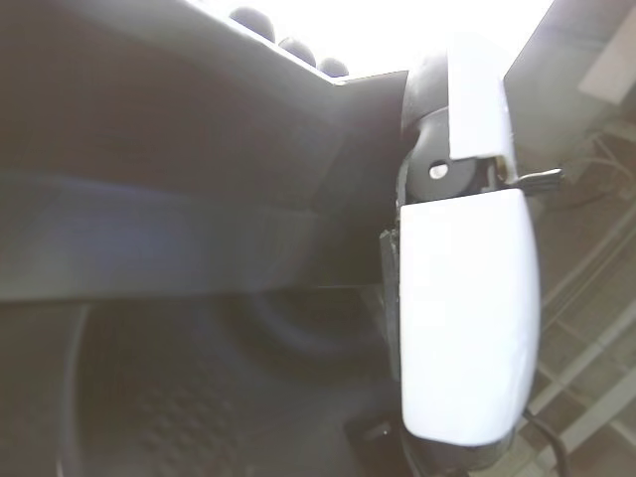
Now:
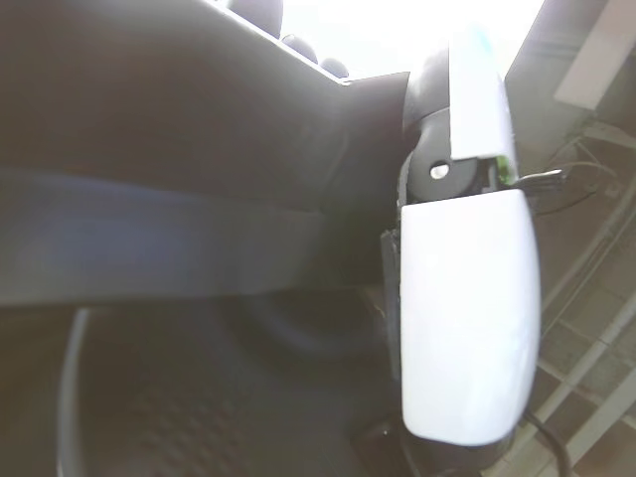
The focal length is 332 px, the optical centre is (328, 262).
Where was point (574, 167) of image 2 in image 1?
[591, 165]
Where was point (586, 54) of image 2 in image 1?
[616, 44]
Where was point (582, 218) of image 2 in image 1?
[592, 218]
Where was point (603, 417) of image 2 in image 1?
[591, 420]
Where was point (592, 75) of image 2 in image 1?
[620, 67]
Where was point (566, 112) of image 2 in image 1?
[588, 106]
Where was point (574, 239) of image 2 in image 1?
[582, 240]
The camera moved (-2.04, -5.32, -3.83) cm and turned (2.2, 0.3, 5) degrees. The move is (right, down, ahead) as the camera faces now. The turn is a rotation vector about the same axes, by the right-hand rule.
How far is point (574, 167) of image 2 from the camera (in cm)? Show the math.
In image 1: (591, 165)
Lens distortion: too large to triangulate
Depth ≈ 187.5 cm
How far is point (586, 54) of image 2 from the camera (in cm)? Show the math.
In image 1: (616, 44)
Lens distortion: too large to triangulate
Depth ≈ 155.7 cm
